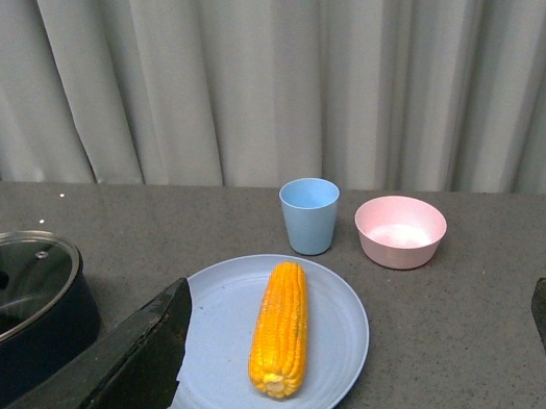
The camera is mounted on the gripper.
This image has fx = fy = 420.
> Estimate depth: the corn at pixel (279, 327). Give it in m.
0.385m
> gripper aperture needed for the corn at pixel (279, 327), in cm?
5.1cm
